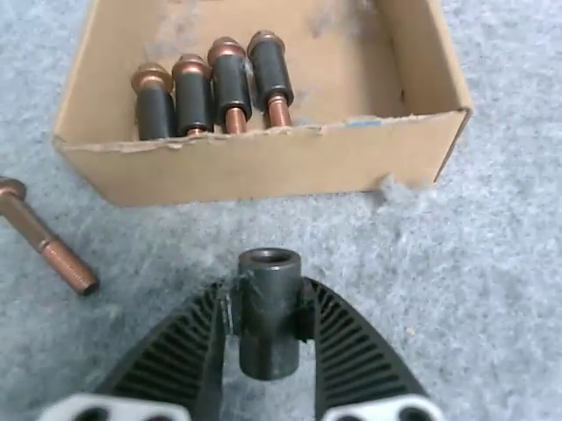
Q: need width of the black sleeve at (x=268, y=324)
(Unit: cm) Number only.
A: 1.6
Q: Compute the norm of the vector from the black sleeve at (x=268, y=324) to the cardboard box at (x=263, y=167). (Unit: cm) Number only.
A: 6.7
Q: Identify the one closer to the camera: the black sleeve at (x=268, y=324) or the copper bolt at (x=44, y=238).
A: black sleeve
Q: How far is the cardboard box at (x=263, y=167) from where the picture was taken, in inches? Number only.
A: 6.1
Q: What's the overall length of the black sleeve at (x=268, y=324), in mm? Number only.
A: 37
